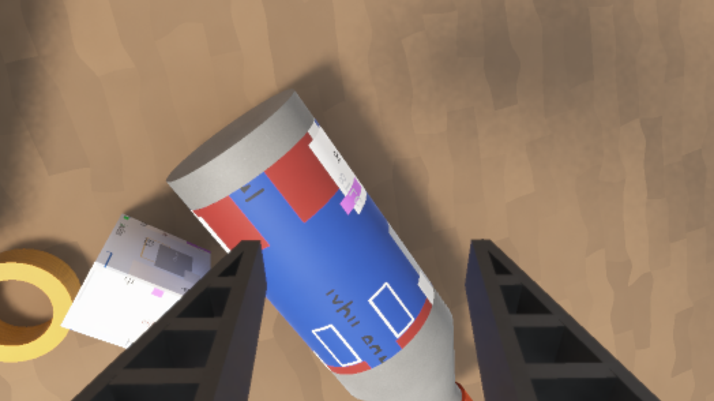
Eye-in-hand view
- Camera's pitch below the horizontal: 70 deg
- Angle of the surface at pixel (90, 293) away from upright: 89 deg
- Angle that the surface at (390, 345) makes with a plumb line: 89 deg
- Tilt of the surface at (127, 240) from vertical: 0 deg
